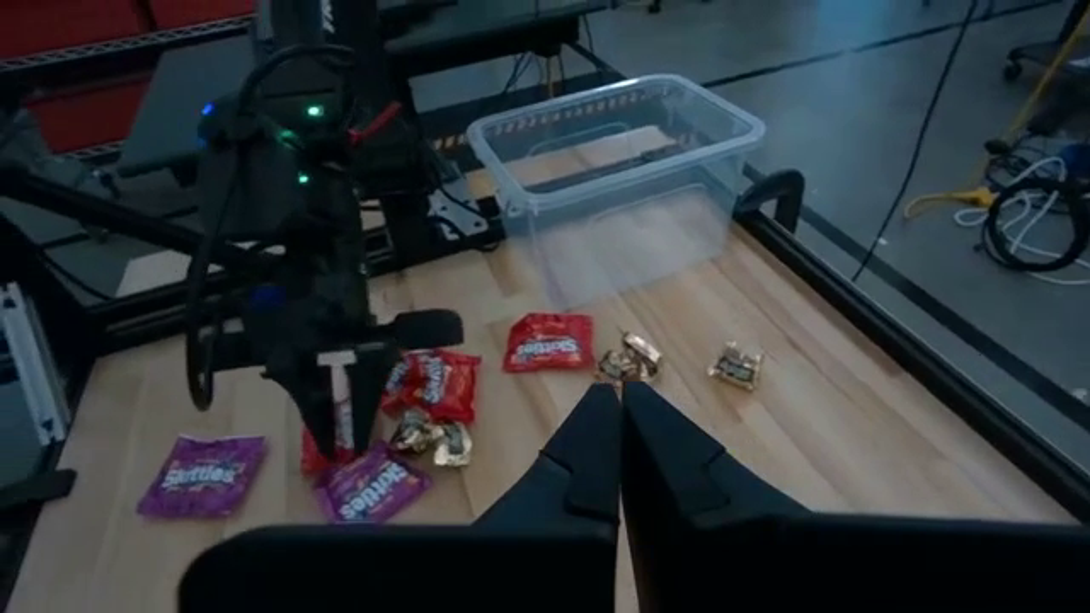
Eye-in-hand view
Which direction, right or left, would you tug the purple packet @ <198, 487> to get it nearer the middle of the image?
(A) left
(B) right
(B) right
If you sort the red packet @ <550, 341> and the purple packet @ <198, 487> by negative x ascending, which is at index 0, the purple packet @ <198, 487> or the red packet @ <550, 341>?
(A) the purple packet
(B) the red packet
(B) the red packet
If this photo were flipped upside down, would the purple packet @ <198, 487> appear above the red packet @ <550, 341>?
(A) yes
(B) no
(A) yes
